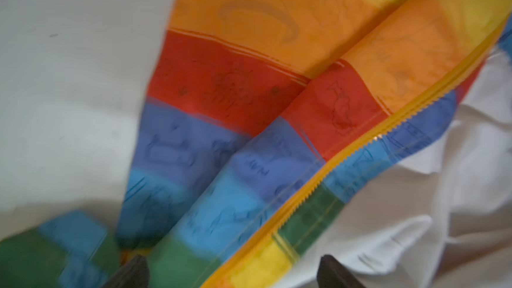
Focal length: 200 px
1. Could you tell me how far to the left or right the orange-yellow zipper teeth at column 467, row 66 is from the fingers?
Just about 6.0 inches right.
2. distance from camera to the orange-yellow zipper teeth at column 467, row 66?
Its depth is about 5.0 inches.
3. Does the hand have to go higher or lower in its camera image to point at the orange-yellow zipper teeth at column 467, row 66?
Nudge it up.
